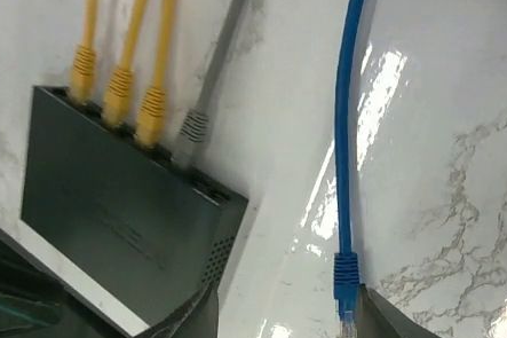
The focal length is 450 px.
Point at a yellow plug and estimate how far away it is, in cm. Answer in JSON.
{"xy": [151, 114], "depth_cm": 24.5}
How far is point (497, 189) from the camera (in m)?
0.184
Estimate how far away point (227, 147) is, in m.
0.246
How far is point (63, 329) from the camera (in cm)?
37.0
